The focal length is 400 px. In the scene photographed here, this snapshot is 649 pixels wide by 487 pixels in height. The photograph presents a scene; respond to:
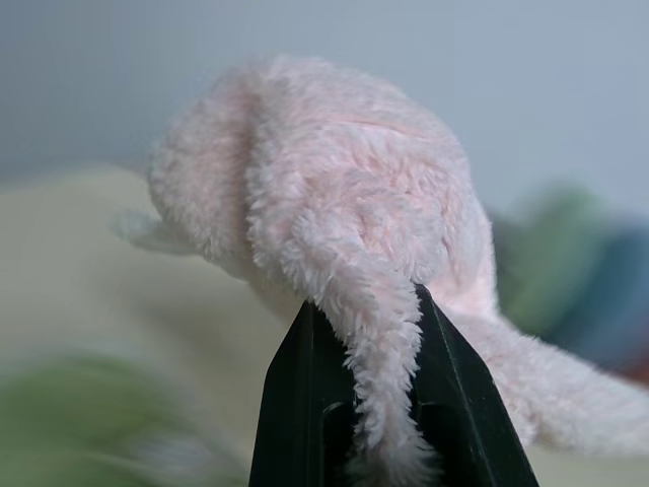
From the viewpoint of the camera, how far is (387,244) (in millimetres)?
82

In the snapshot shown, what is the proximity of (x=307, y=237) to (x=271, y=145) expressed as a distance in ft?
0.09

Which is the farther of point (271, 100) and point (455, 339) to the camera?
point (271, 100)

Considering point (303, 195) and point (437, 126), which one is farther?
point (437, 126)

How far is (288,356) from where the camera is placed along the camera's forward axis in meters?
0.06

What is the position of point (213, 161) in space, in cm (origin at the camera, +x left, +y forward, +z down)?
(2.6, 9.4, -1.9)

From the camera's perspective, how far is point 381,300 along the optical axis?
0.06m

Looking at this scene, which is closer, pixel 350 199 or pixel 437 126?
pixel 350 199

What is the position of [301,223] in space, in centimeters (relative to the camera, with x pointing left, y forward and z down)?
(0.4, 7.4, -0.4)

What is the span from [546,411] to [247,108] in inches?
3.91

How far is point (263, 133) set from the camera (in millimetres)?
89

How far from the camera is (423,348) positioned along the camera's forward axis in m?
0.06

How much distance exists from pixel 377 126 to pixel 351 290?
0.160 ft

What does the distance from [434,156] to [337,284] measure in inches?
2.13

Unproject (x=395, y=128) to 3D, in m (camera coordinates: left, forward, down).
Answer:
(-0.018, 0.100, -0.029)

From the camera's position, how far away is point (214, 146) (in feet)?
0.31

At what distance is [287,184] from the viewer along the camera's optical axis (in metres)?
0.08

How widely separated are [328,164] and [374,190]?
0.037 feet

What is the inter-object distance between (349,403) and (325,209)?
1.39 inches

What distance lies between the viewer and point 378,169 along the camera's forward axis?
0.09m

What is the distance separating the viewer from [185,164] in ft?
0.31
